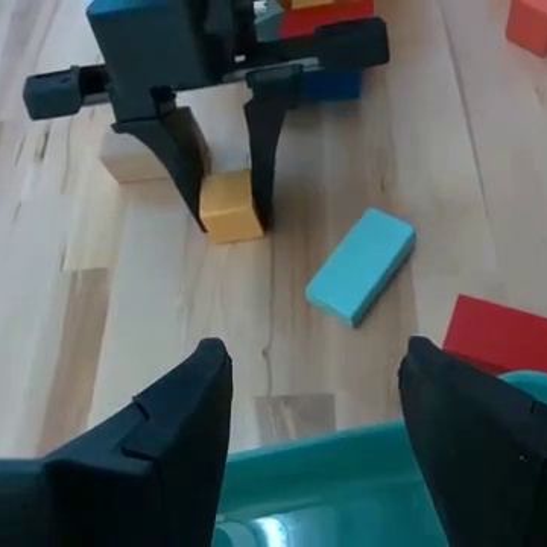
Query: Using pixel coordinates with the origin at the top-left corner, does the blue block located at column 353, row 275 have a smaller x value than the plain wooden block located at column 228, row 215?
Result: no
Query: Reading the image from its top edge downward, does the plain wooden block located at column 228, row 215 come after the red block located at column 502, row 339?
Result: no
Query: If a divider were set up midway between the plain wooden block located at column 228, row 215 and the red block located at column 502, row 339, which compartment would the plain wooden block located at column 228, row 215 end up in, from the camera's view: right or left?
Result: left
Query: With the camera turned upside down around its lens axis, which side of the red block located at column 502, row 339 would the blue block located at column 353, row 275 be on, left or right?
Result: right
